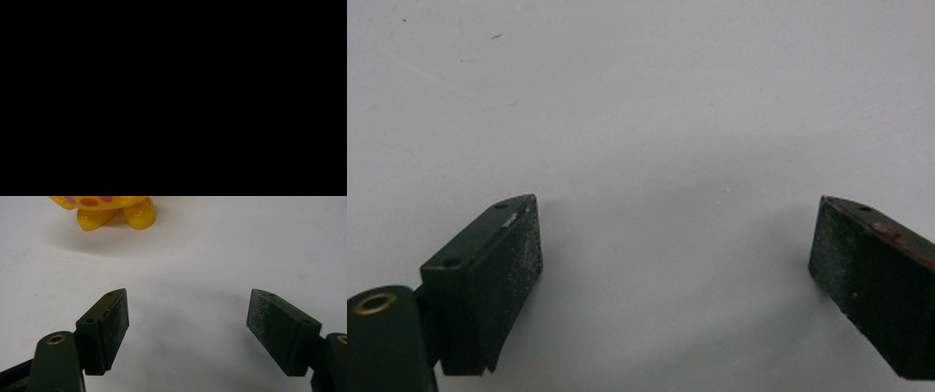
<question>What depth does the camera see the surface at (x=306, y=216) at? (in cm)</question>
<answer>~15.3 cm</answer>
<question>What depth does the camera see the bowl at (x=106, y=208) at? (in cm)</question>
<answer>~15.8 cm</answer>
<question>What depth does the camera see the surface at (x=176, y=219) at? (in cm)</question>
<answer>~18.0 cm</answer>
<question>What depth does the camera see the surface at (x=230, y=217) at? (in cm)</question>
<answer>~16.8 cm</answer>
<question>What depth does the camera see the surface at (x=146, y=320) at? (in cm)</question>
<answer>~12.6 cm</answer>
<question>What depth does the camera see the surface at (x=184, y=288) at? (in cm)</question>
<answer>~13.5 cm</answer>
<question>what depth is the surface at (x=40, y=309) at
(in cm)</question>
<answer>~14.8 cm</answer>
